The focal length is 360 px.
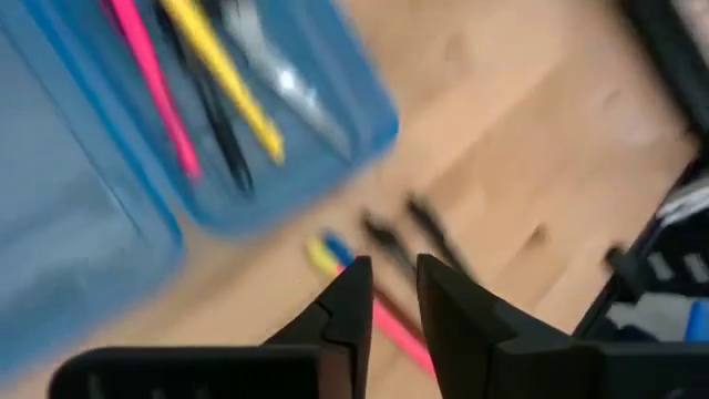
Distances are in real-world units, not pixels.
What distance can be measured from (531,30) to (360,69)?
0.215m

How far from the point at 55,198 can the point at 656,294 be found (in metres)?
0.506

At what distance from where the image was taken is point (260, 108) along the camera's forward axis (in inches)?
9.24

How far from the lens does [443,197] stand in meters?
0.285

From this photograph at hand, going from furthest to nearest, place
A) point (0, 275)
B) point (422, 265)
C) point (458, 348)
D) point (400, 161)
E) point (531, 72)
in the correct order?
point (531, 72) → point (400, 161) → point (0, 275) → point (422, 265) → point (458, 348)

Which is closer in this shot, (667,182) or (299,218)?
(299,218)

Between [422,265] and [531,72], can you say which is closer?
[422,265]

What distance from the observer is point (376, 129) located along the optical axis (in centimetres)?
26.2

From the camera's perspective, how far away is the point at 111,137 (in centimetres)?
19.6

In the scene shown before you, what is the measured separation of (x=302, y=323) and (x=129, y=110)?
18.8 centimetres

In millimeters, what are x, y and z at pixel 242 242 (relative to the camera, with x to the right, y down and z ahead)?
(-72, 23, 222)

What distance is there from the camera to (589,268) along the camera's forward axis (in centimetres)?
34.0

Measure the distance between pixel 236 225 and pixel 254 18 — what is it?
0.446 feet

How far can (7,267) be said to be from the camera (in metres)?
0.176

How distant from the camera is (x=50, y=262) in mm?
183

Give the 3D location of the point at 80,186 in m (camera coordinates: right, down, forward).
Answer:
(-0.149, -0.010, 0.191)

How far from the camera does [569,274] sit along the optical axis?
32.9 centimetres

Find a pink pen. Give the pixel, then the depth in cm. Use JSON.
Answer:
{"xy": [155, 90], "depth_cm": 20.1}
